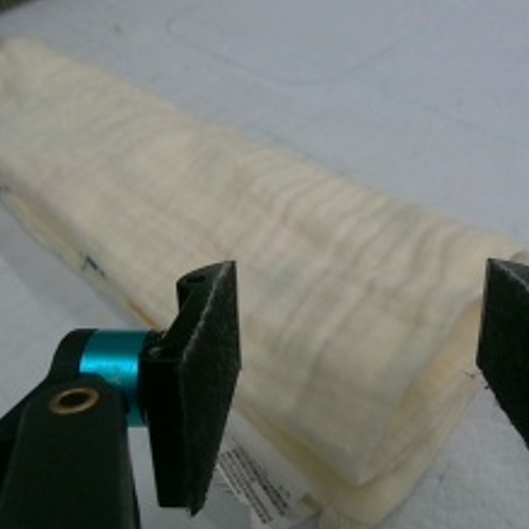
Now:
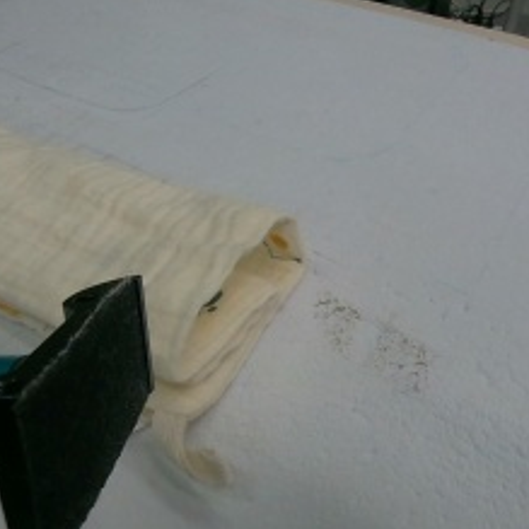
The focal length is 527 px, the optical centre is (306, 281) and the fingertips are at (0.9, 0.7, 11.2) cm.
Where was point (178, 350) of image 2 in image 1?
[369, 447]
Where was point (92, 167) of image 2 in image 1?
[264, 157]
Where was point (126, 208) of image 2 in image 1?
[302, 216]
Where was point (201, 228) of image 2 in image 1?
[401, 256]
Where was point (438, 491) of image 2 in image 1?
out of view
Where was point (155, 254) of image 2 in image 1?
[340, 289]
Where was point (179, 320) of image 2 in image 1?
[374, 404]
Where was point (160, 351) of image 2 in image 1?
[343, 443]
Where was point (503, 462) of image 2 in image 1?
out of view
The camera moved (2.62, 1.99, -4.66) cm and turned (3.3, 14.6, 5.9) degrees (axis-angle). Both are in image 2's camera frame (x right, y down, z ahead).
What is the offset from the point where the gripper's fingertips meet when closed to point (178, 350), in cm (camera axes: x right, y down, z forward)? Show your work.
Same point in image 1: (369, 447)
Lens distortion: small
Corrected for the turn = (369, 447) rotated by (-3.3, -14.6, -5.9) degrees = (253, 480)
Shift in y = 480 − 350 = 130 px
Pixels from centre = 480 − 281 = 199 px
Depth = (focal length × move down − pixels from centre × move ahead) ÷ shift = (527 × 1.99 − 199 × (-4.66)) ÷ 130 = (1048.73 − (-927.34)) ÷ 130 = 1976.07 ÷ 130 = 15.2 cm
Right of the camera = (x − centre x) × depth ÷ focal length = (178 − 306) × 15.2 ÷ 527 = -3.7 cm
Down from the camera = (y − centre y) × depth ÷ focal length = (350 − 281) × 15.2 ÷ 527 = 2.0 cm
Offset = (right, down, depth) − fingertips = (-3.7, 2.0, 15.2) − (0.9, 0.7, 11.2) = (-4.6, 1.3, 4.0) cm
Between the fingers? no
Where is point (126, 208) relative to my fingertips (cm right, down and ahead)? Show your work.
Same point in image 1: (302, 216)
Lens distortion: small
Corrected for the turn = (302, 216) rotated by (-3.3, -14.6, -5.9) degrees = (160, 253)
Shift in y = 253 − 208 = 45 px
Pixels from centre = 253 − 281 = -28 px
Depth = (focal length × move down − pixels from centre × move ahead) ÷ shift = (527 × 1.99 − (-28) × (-4.66)) ÷ 45 = (1048.73 − 130.48) ÷ 45 = 918.25 ÷ 45 = 20.4 cm
Right of the camera = (x − centre x) × depth ÷ focal length = (126 − 306) × 20.4 ÷ 527 = -7.0 cm
Down from the camera = (y − centre y) × depth ÷ focal length = (208 − 281) × 20.4 ÷ 527 = -2.8 cm
Offset = (right, down, depth) − fingertips = (-7.0, -2.8, 20.4) − (0.9, 0.7, 11.2) = (-7.9, -3.5, 9.2) cm
Between the fingers? no
